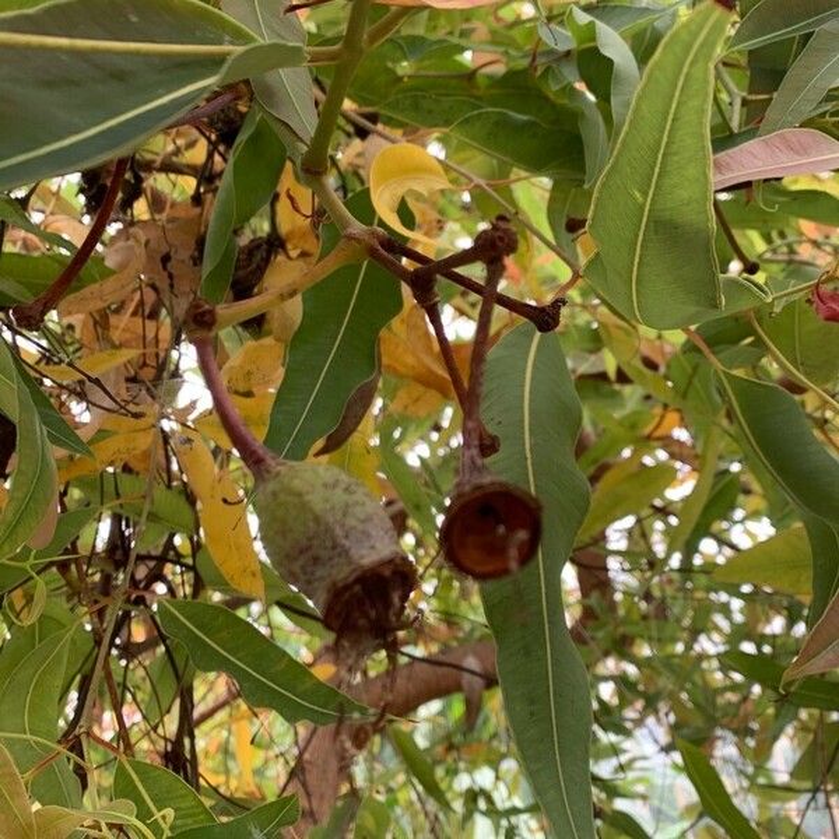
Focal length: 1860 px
Query: Which of the red-brown twig near <77, 262> and the gum nut capsule near <334, 546> is at the front, depth-wise?
Result: the gum nut capsule
Query: I'm curious how wide the gum nut capsule near <334, 546> is. [cm]
Result: 2.1 cm
Query: If you measured straight from the gum nut capsule near <334, 546> to the red-brown twig near <77, 262> with a ruler, what would you get, in cm?
Result: 9.7 cm
Query: How wide is the curled leaf near <403, 181> where the fingers would close on it, in cm?
Result: 1.6 cm
Query: Is the breadth of the yellow leaf near <220, 515> smaller than 2.3 cm?
Result: yep
Query: Distance of the green leaf near <332, 347> from the lens, in cm?
Result: 41.1 cm
Query: What size is the red-brown twig near <77, 262> along its longest edge, in cm?
Result: 4.0 cm
Query: The yellow leaf near <220, 515> to the green leaf near <332, 347>, how far, in cm?
Result: 4.8 cm
